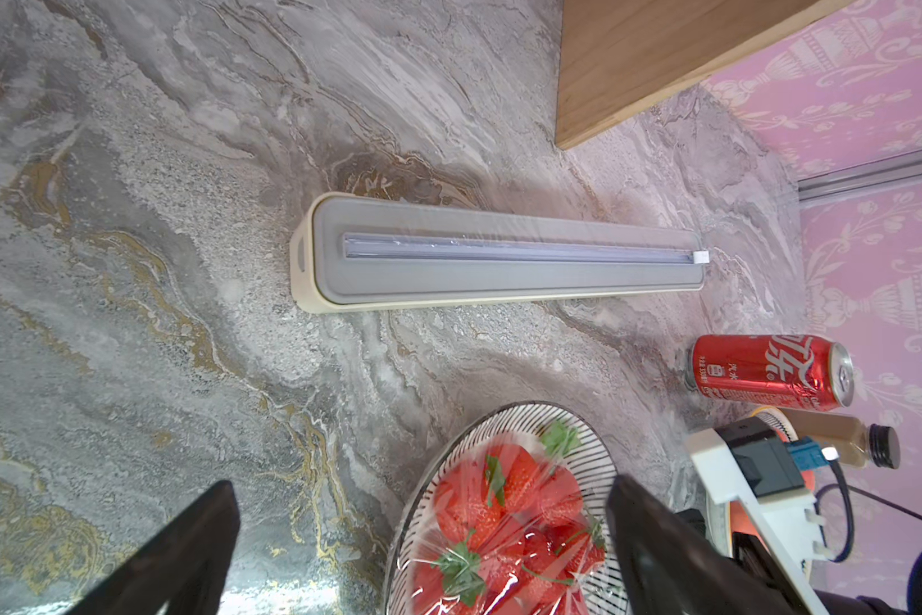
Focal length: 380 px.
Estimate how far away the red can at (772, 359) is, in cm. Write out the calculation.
Physical span: about 6.3 cm
Edges: (767, 404), (775, 335)
Span in pixels = sqrt((775 - 767)^2 + (404 - 335)^2) = 69 px
Distance = focal length * physical span / span in pixels = 380 * 6.3 / 69 = 34.7 cm
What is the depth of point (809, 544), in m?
0.212
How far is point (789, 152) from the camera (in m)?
0.640
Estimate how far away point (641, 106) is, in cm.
29.2
